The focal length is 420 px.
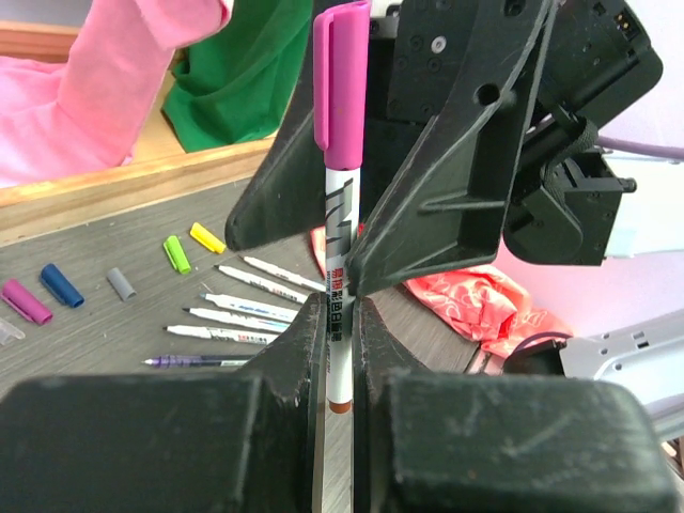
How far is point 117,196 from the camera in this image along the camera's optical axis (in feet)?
1.307

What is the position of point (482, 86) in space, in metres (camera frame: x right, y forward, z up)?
(0.047, 0.140, 0.058)

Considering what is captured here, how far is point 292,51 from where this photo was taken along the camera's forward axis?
471 mm

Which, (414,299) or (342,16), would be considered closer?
(342,16)

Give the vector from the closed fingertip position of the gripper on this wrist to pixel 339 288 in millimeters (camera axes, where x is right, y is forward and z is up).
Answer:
(1, -13, 7)

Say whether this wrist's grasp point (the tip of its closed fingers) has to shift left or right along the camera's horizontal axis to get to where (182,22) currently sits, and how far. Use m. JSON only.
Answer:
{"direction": "left", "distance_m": 0.092}

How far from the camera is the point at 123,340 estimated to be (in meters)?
0.345

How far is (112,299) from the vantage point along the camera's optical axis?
36.2 centimetres

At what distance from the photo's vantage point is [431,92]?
0.173m

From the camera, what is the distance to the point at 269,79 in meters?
0.497

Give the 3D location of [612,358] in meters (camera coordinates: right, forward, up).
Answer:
(0.228, 0.349, -0.084)

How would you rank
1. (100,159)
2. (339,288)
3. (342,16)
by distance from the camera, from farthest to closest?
(100,159)
(339,288)
(342,16)

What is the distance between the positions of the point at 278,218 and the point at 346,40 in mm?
75

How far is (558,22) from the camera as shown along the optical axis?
0.195m

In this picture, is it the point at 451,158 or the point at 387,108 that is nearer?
the point at 451,158

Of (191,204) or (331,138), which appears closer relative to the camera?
(331,138)

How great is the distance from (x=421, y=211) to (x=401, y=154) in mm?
60

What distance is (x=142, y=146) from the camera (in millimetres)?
494

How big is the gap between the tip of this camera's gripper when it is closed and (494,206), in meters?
0.072

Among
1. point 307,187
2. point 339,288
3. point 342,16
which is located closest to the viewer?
point 342,16

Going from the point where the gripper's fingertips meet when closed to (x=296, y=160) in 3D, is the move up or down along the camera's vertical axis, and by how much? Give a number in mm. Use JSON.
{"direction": "up", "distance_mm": 54}

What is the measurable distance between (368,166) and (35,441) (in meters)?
0.180

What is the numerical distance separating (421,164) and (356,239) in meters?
0.033

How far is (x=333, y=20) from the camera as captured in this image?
0.324 ft

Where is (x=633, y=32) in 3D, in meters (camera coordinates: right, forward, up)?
(0.136, 0.194, 0.106)

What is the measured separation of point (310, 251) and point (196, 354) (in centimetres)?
21.3

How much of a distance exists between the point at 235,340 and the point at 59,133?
0.879 feet
